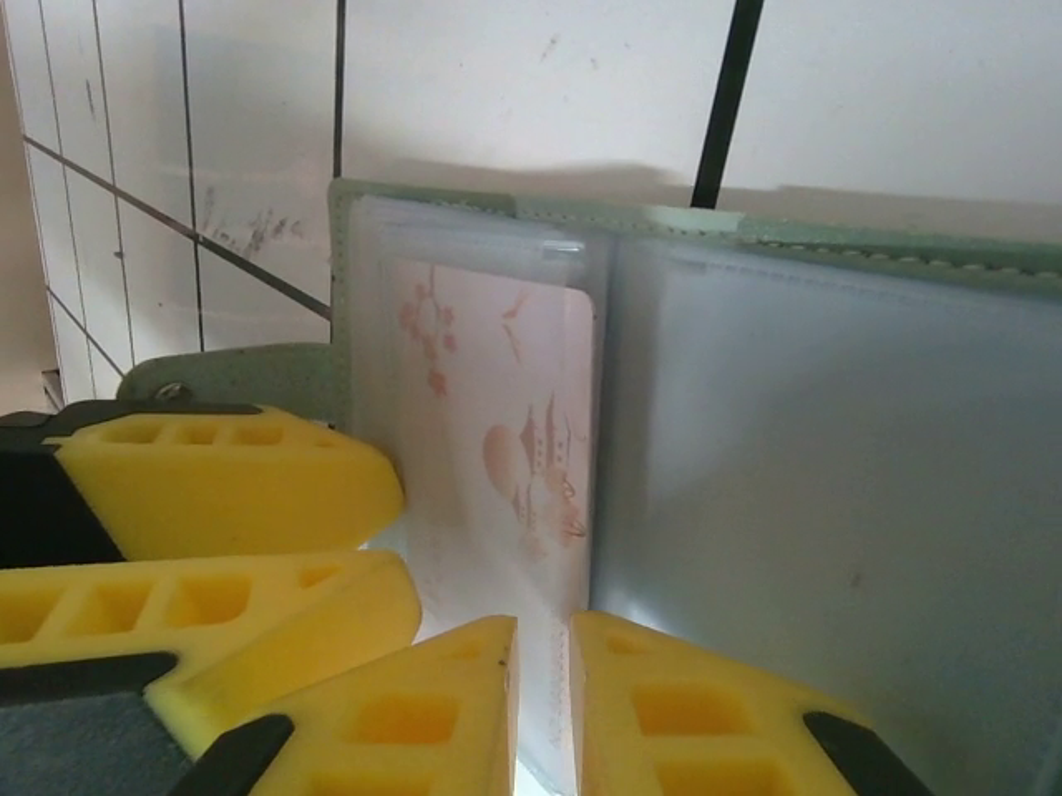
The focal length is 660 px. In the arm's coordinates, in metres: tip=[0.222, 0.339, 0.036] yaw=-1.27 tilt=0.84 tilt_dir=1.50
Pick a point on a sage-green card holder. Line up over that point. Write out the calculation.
Sage-green card holder: at (863, 249)
Going straight down, the gripper lands at: (636, 597)
Gap right in the picture ≈ 0.031 m
Gap up in the picture ≈ 0.054 m
Picture right, in the arm's axes = (cos(yaw), sin(yaw)) = (cos(-1.27), sin(-1.27)) = (0.296, -0.955)
Picture up, in the arm's axes = (-sin(yaw), cos(yaw)) = (0.955, 0.296)
Move = gap right * picture right + gap up * picture up = 0.031 * (0.296, -0.955) + 0.054 * (0.955, 0.296) = (0.061, -0.014) m
Goal = tip + move = (0.222, 0.339) + (0.061, -0.014) = (0.283, 0.325) m
Length of the move = sqrt(0.061^2 + (-0.014)^2) = 0.063 m
Already lined up (within 0.02 m)? 0.063 >= 0.02, so no
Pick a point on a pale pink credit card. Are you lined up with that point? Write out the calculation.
Pale pink credit card: at (498, 413)
Going straight down, the gripper lands at: (636, 597)
Gap right in the picture ≈ -0.021 m
Gap up in the picture ≈ 0.029 m
Picture right, in the arm's axes = (cos(yaw), sin(yaw)) = (cos(-1.27), sin(-1.27)) = (0.296, -0.955)
Picture up, in the arm's axes = (-sin(yaw), cos(yaw)) = (0.955, 0.296)
Move = gap right * picture right + gap up * picture up = -0.021 * (0.296, -0.955) + 0.029 * (0.955, 0.296) = (0.021, 0.029) m
Goal = tip + move = (0.222, 0.339) + (0.021, 0.029) = (0.243, 0.368) m
Length of the move = sqrt(0.021^2 + 0.029^2) = 0.036 m
Lined up (within 0.02 m)? 0.036 >= 0.02, so no
